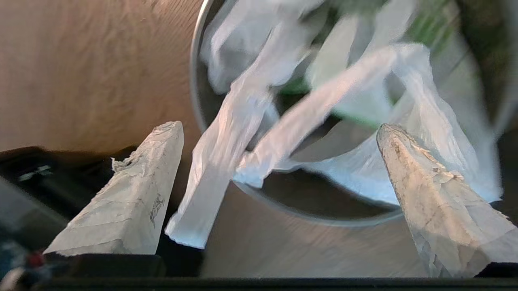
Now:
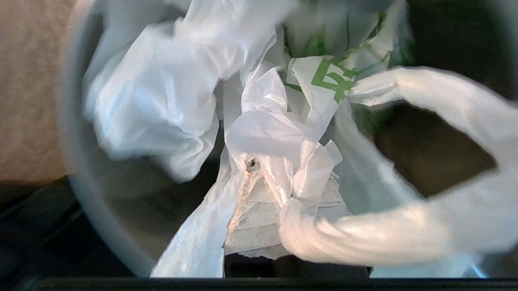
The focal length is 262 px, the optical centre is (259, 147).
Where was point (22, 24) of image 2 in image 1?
[105, 18]
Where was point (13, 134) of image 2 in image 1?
[91, 111]
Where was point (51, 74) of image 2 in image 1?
[124, 60]
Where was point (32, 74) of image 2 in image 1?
[109, 60]
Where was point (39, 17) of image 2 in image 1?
[118, 12]
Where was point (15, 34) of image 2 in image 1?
[100, 27]
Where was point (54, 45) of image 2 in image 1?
[128, 34]
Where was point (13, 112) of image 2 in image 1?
[92, 93]
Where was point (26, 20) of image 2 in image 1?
[109, 15]
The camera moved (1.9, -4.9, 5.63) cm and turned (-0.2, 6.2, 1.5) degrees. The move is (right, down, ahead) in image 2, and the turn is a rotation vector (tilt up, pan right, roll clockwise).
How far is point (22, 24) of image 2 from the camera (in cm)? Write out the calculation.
Same point in image 1: (105, 18)
Lens distortion: small
With the camera's turn undone = (105, 18) rotated by (0.2, -6.2, -1.5) degrees = (60, 12)
Parallax in x = 60 − 22 = 38 px
Pixels from centre = 60 − 259 = -199 px
Depth = (focal length × move right − pixels from centre × move ahead) ÷ parallax = (262 × 1.9 − (-199) × 5.63) ÷ 38 = (497.8 − (-1120.37)) ÷ 38 = 1618.17 ÷ 38 = 42.6 cm
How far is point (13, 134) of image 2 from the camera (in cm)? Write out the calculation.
Same point in image 1: (91, 111)
Lens distortion: small
With the camera's turn undone = (91, 111) rotated by (0.2, -6.2, -1.5) degrees = (47, 112)
Parallax in x = 47 − 13 = 34 px
Pixels from centre = 47 − 259 = -212 px
Depth = (focal length × move right − pixels from centre × move ahead) ÷ parallax = (262 × 1.9 − (-212) × 5.63) ÷ 34 = (497.8 − (-1193.56)) ÷ 34 = 1691.36 ÷ 34 = 49.7 cm
